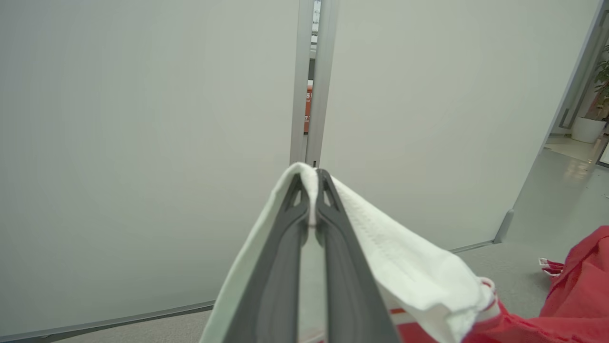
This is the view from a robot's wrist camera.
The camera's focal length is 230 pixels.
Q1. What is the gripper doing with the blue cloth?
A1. The cloth at the gripper's tips is white, not blue, and the gripper seems to be holding it.

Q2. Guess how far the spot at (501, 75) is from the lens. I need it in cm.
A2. 68.6 centimetres

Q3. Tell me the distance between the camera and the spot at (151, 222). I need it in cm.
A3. 52.9 centimetres

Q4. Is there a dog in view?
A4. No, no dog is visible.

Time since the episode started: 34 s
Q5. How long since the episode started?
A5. It has been 34 seconds since the episode started.

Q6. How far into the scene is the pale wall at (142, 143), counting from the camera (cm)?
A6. 46.5 centimetres

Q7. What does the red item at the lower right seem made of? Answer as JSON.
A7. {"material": "fabric"}

